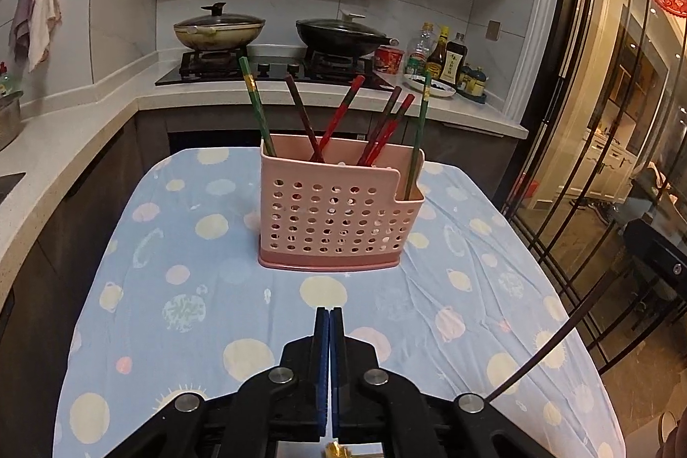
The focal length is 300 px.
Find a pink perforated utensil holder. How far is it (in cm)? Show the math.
Position in the image: (327, 217)
Opposite edges: (260, 202), (420, 206)
Apparent size = √((420 − 260)² + (206 − 202)²) = 160 px
Actual size ≈ 17.9 cm
Depth = focal length × actual size / apparent size = 300 × 17.9 / 160 = 33.6 cm
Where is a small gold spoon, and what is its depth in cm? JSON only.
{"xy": [338, 456], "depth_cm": 20.5}
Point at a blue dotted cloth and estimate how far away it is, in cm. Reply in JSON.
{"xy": [181, 311], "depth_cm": 29.5}
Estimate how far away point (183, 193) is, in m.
0.44
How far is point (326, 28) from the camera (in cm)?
81.2
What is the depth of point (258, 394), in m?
0.07
